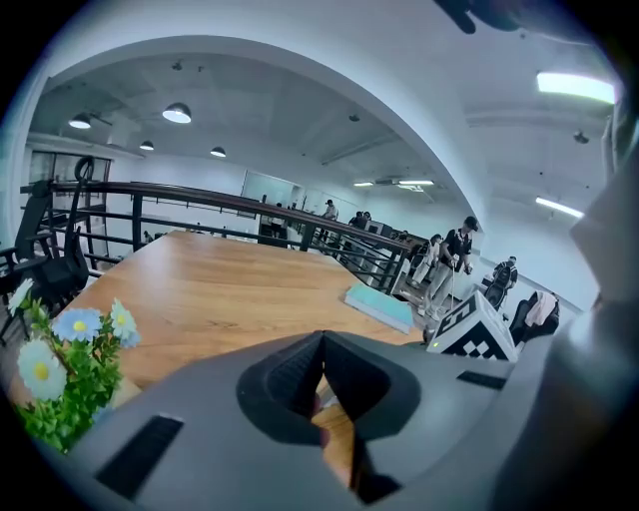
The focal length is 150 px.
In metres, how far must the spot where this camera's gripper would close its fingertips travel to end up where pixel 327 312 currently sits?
0.341

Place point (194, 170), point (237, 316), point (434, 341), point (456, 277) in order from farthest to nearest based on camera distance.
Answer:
point (194, 170) → point (456, 277) → point (237, 316) → point (434, 341)

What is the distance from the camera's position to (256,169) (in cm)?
468.6

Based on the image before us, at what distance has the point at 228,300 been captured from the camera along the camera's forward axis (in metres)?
0.342

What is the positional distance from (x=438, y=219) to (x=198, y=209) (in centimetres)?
803.6

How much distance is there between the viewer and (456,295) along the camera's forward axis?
308.6cm

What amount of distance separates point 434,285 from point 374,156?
3853 mm

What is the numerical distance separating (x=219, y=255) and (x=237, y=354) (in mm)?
614

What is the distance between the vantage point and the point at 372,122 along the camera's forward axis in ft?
8.242

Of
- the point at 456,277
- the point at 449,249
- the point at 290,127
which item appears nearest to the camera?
the point at 449,249

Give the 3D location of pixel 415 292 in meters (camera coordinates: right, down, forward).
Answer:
(2.161, 0.853, 2.991)

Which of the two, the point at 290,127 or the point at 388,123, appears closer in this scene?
the point at 388,123

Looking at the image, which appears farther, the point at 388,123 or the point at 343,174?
the point at 343,174

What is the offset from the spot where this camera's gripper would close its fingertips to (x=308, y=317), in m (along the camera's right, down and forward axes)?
(-0.038, 0.114, 0.272)

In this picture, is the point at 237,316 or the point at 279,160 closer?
the point at 237,316

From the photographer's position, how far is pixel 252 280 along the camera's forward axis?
18.35 inches

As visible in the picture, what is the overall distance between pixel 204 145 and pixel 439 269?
7.205 meters

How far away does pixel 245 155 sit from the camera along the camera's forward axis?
4334mm

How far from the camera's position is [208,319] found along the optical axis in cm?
26.3

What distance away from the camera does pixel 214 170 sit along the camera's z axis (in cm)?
428.4

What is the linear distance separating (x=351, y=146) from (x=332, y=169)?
1.680 metres

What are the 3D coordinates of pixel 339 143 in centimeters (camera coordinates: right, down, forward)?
(59.8, -326.9, 378.2)

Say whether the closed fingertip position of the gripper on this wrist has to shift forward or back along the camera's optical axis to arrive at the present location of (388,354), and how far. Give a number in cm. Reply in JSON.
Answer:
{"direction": "back", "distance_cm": 4.7}

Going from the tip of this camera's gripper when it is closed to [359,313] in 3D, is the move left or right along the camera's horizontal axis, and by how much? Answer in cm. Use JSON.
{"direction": "right", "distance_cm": 12.6}

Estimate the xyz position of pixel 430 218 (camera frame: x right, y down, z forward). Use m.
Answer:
(3.359, -1.118, 3.876)

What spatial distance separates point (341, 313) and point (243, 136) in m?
6.054

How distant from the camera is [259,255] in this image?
691mm
